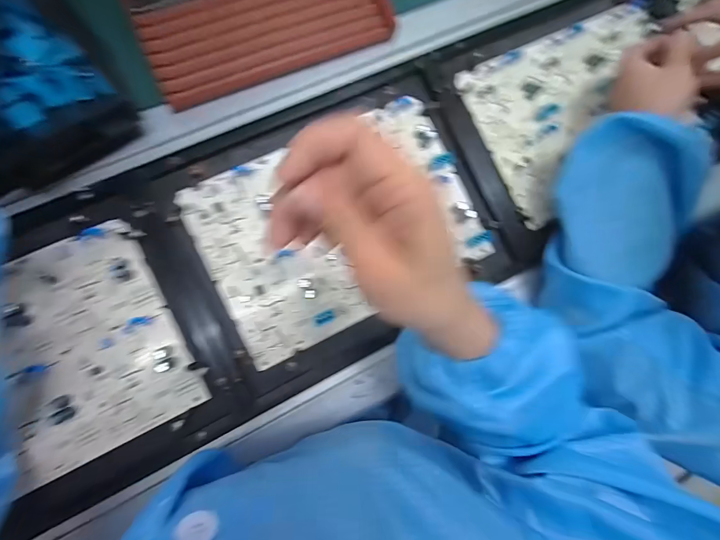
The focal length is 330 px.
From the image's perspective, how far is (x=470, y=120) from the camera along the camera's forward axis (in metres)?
0.365

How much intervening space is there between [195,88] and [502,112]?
12.59 inches

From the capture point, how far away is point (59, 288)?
299mm

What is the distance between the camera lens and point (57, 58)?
0.264m

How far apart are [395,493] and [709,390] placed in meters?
0.253

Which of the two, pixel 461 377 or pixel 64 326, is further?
pixel 64 326

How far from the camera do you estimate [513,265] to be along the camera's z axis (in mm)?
359

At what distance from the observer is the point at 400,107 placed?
13.88 inches

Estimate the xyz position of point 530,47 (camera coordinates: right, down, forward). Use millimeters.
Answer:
(192, -250, 375)

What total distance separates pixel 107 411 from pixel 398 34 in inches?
17.98

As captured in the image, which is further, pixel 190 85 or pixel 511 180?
pixel 511 180

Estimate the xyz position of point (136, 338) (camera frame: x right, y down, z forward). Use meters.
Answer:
(-0.203, 0.062, 0.304)

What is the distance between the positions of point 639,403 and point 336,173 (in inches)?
12.01

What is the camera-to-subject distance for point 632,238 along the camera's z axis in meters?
0.294

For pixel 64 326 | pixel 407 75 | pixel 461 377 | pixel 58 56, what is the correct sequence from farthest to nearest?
pixel 407 75 → pixel 64 326 → pixel 58 56 → pixel 461 377

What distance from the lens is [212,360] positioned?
1.002ft

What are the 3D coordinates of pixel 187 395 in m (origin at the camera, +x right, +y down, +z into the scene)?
(-0.161, 0.117, 0.309)

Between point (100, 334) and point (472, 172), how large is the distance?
394 millimetres

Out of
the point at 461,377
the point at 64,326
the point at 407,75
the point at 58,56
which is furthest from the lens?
the point at 407,75

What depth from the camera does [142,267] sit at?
12.15 inches

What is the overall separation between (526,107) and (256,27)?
296 millimetres

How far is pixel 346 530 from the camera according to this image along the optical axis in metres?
0.175
